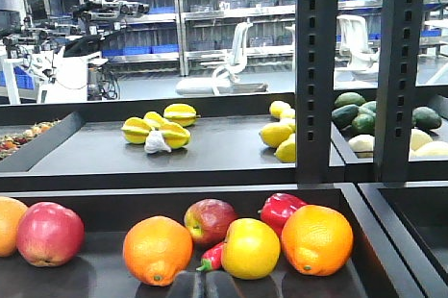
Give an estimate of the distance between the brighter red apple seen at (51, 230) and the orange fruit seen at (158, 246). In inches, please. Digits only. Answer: 6.7
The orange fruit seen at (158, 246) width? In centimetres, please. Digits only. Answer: 8.9
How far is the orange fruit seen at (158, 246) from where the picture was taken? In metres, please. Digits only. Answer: 0.607
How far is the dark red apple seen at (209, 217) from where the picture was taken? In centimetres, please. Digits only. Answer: 69.7
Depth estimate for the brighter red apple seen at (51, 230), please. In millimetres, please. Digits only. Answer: 674
